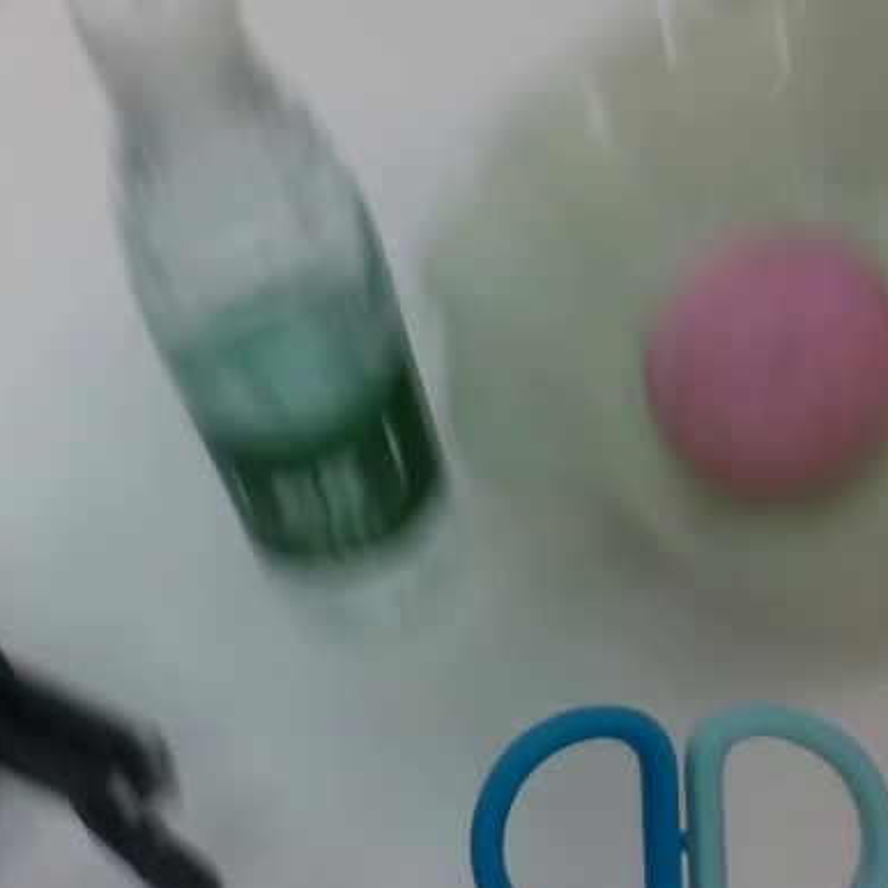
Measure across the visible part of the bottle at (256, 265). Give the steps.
Actual span ≈ 5.6 cm
Edges: (139, 302), (374, 229)
Span in the image = √((374 - 139)² + (302 - 229)²) = 246 px
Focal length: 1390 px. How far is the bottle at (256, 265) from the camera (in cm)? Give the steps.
Depth = focal length × actual span / span in the image = 1390 × 5.6 / 246 = 31.6 cm
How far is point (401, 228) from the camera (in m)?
0.469
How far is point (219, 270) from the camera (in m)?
0.298
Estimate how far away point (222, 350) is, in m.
0.312
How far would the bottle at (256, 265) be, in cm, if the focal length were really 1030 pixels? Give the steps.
Depth = focal length × actual span / span in the image = 1030 × 5.6 / 246 = 23.4 cm
